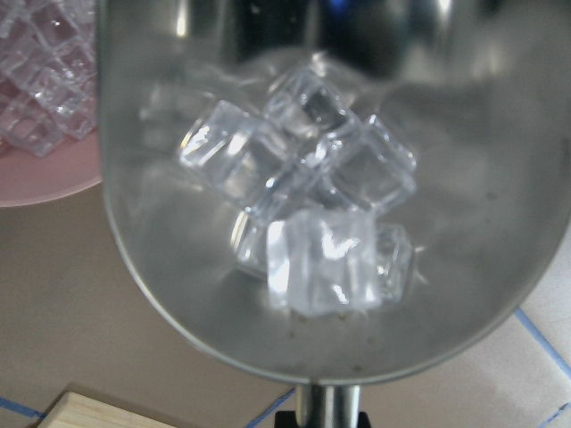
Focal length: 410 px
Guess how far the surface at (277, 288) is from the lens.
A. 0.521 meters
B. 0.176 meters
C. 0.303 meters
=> B
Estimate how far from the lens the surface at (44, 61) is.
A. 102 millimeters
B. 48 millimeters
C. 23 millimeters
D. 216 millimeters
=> D
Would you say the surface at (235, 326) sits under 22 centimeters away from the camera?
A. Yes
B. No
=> A
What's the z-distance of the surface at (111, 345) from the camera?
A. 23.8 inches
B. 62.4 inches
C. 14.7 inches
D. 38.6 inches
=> C
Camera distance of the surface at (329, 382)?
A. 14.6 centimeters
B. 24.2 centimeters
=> A
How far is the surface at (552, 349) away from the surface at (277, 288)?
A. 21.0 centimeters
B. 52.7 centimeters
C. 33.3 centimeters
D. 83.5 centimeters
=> B
